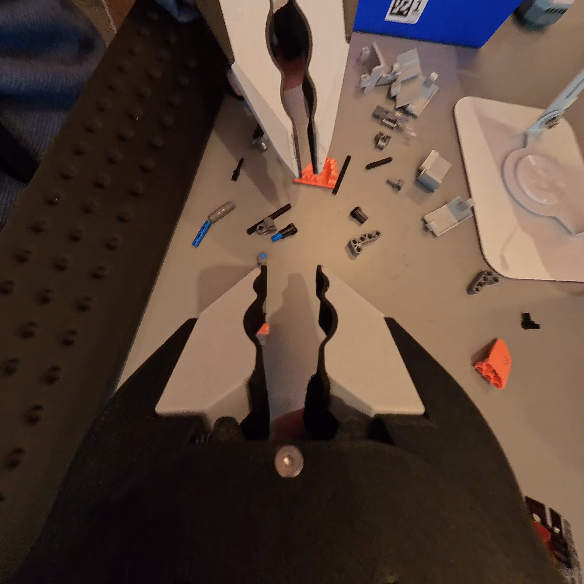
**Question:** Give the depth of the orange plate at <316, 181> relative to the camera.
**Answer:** 9.0 inches

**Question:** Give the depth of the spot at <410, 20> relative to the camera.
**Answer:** 11.2 inches

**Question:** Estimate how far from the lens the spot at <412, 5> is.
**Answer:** 10.6 inches

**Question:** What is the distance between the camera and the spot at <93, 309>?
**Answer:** 6.2 inches

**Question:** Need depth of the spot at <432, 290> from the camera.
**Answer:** 8.9 inches

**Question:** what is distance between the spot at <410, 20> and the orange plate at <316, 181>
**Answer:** 9.8 inches

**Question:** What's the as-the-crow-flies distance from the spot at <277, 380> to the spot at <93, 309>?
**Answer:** 5.2 inches

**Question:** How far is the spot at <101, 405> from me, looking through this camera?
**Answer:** 6.0 inches

